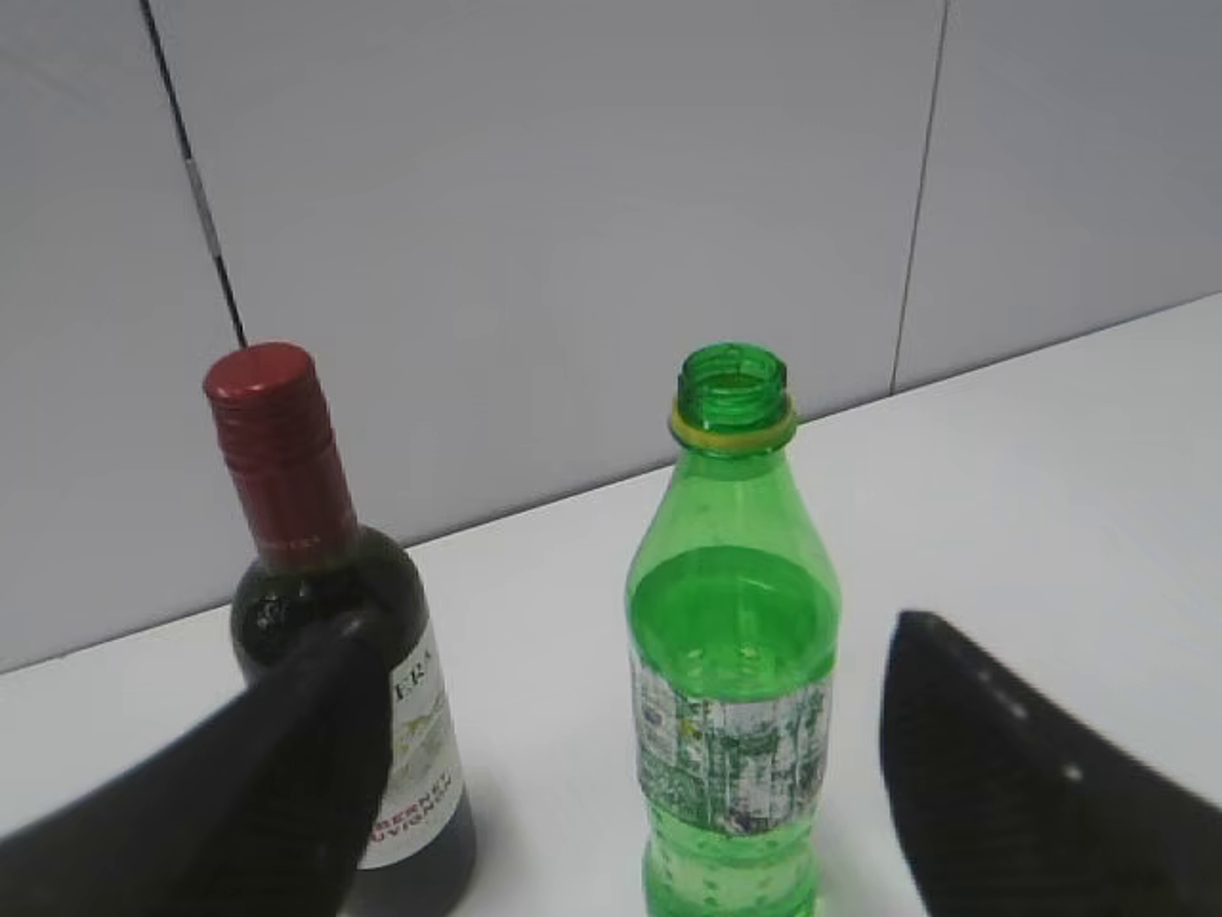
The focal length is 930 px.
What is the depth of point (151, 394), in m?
0.448
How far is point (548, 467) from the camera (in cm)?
57.7
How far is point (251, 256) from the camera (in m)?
0.439
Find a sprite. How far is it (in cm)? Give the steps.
Position in the image: (736, 767)
Opposite edges: (629, 629), (837, 629)
Apparent size = 837 − 629 = 208 px
Real size ≈ 5.8 cm
Depth = focal length × real size / apparent size = 930 × 5.8 / 208 = 25.9 cm
